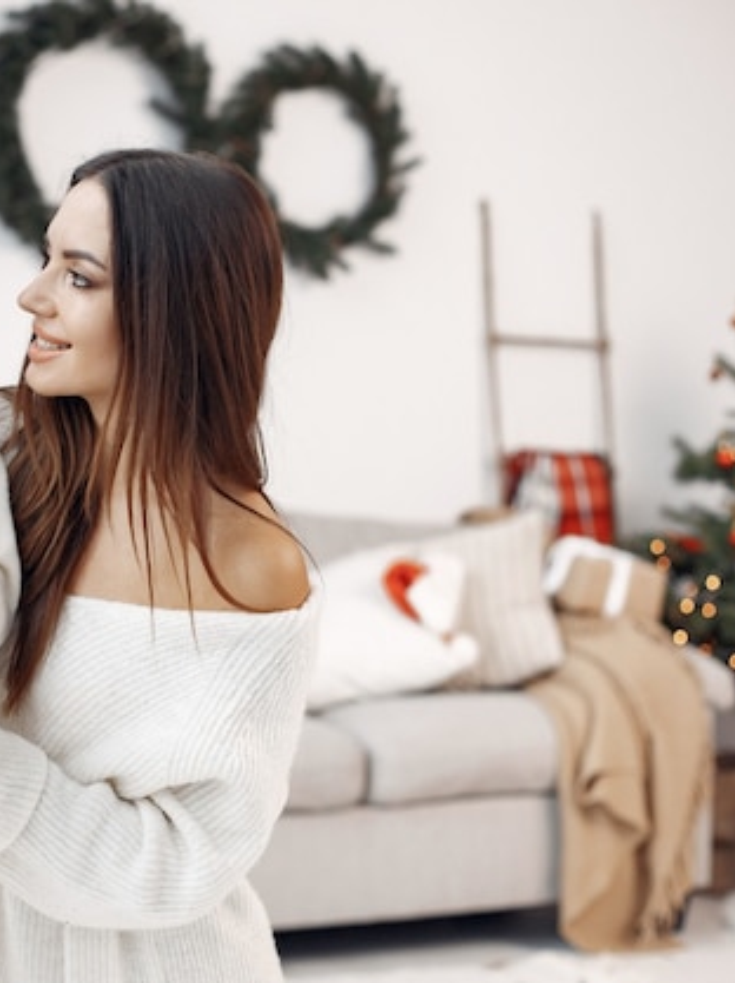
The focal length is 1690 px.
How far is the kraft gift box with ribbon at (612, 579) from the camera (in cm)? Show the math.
Endpoints: (544, 570), (666, 587)
True span ≈ 29.7 cm
Apparent span = √((666 − 544)² + (587 − 570)²) = 123 px
Depth = focal length × true span ÷ apparent span = 1690 × 29.7 ÷ 123 = 408.1 cm
